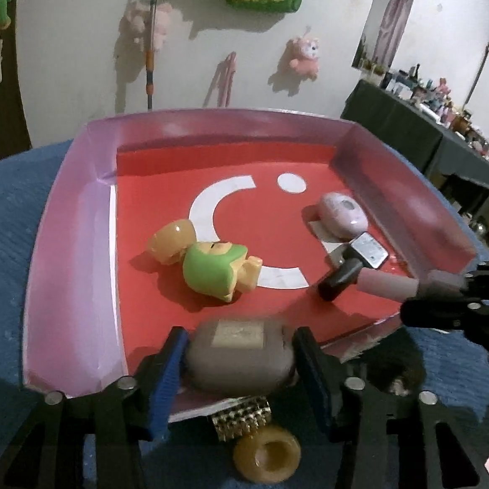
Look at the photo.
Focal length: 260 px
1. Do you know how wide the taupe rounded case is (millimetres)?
45 millimeters
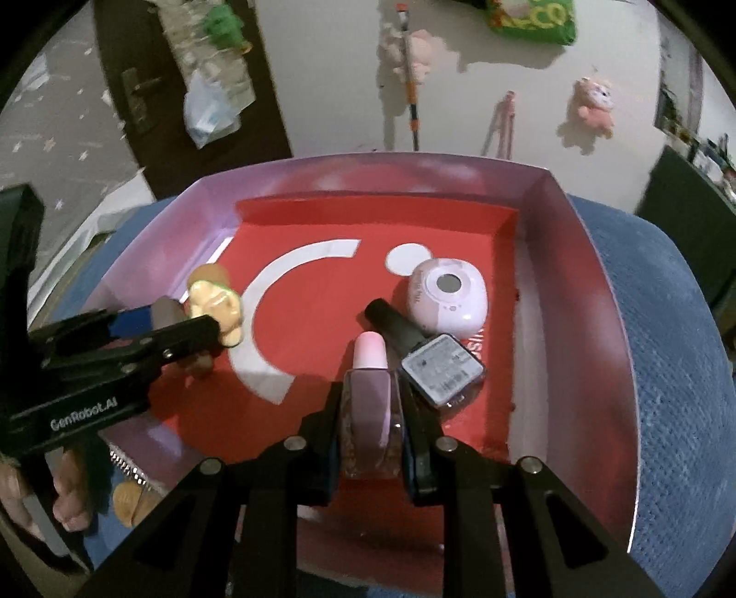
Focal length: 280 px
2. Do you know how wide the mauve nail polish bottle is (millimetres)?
21 millimeters
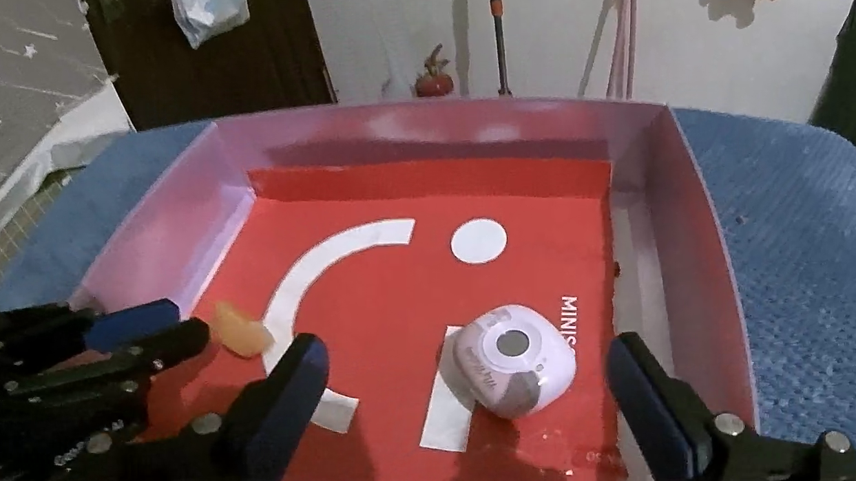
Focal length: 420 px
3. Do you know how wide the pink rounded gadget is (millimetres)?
45 millimeters
